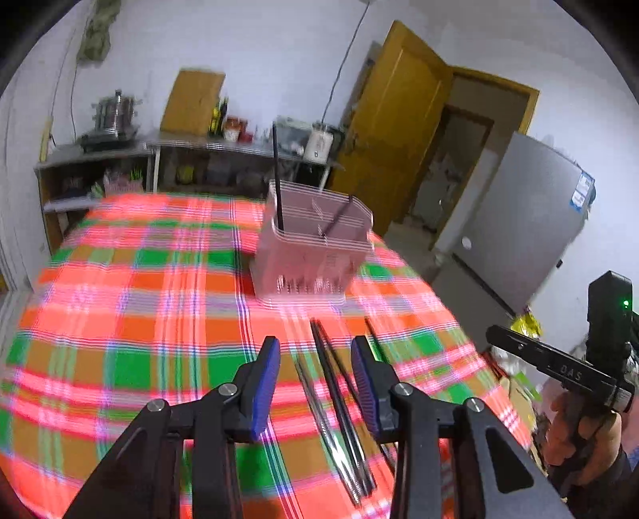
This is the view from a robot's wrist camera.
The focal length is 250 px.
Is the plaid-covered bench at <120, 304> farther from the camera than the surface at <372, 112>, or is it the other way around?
surface at <372, 112>

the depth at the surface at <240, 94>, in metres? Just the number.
1.217

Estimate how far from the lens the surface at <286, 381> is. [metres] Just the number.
0.255

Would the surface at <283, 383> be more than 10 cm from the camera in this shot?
yep

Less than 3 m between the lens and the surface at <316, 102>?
yep

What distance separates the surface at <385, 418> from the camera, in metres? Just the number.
0.068

